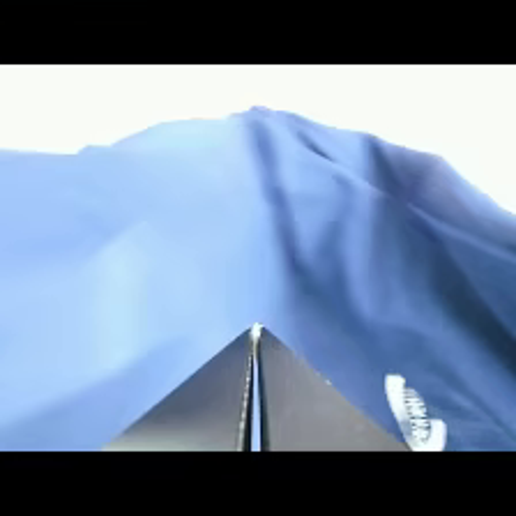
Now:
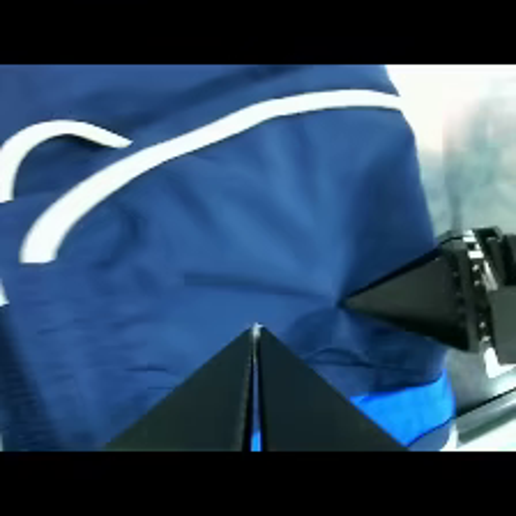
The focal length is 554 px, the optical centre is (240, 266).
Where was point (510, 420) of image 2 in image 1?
out of view
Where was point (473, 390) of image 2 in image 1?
out of view
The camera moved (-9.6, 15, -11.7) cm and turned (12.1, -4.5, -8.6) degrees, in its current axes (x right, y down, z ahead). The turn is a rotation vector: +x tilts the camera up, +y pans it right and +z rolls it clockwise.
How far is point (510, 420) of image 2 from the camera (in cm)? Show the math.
Match in image 1: out of view, so can't triangulate
Depth by eye ≈ 42.8 cm
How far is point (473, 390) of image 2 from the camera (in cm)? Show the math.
Match in image 1: out of view, so can't triangulate
Depth by eye ≈ 41.4 cm
